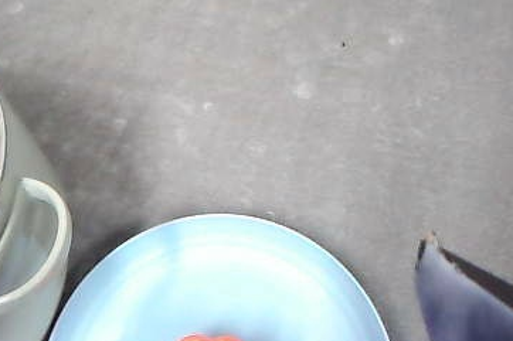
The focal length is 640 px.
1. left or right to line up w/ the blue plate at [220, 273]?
right
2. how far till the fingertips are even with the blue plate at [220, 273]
approximately 0.237 m
